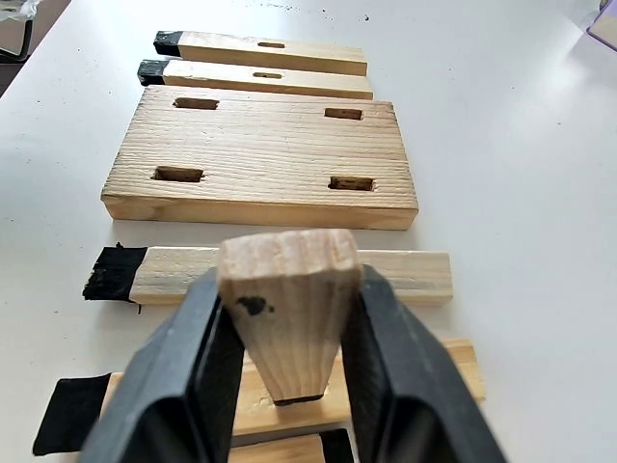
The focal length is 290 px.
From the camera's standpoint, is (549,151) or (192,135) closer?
(192,135)

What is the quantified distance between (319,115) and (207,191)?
12.5 cm

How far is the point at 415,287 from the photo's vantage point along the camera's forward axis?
7.43 inches

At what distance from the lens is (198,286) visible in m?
0.07

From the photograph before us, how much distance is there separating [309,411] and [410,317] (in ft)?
0.31

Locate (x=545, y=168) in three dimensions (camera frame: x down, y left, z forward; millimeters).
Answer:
(-80, -244, 290)

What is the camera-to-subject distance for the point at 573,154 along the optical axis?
30.5 centimetres

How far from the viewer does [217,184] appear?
199 millimetres

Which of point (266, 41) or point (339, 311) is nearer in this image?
point (339, 311)

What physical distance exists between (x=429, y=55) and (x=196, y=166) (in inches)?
13.96

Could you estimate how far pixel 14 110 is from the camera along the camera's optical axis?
27.2 cm

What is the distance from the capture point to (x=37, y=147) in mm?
249

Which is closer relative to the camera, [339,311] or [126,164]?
[339,311]

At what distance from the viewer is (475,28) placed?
430mm

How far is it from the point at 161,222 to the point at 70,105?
0.593 feet

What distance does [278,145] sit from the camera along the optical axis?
22.6 centimetres

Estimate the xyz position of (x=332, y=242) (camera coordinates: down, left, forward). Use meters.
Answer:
(-0.001, -0.008, 0.067)

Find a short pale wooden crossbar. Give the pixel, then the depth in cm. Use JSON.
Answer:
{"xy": [285, 290], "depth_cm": 6.6}

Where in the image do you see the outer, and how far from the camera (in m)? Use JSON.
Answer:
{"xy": [265, 46], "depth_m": 0.319}
